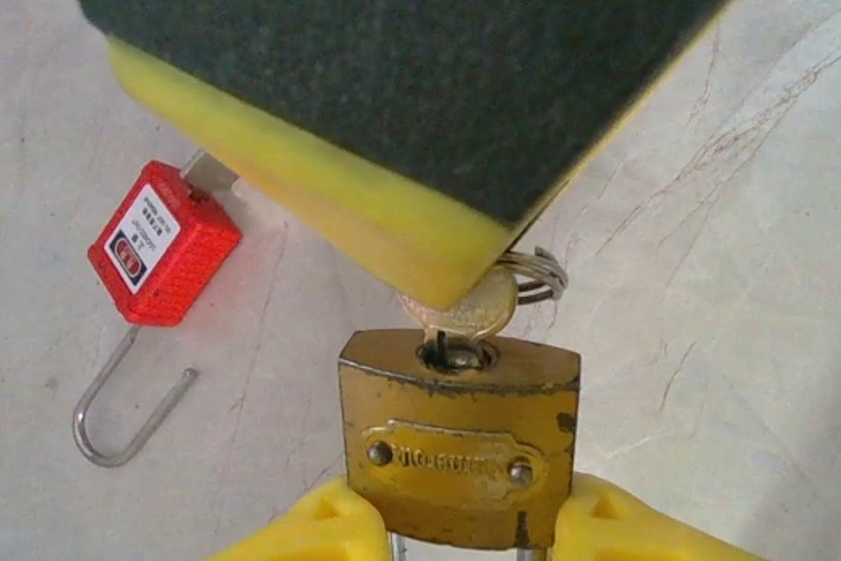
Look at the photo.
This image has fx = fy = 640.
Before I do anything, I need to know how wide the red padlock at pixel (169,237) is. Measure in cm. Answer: 4.1 cm
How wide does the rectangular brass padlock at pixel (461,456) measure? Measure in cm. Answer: 2.9 cm
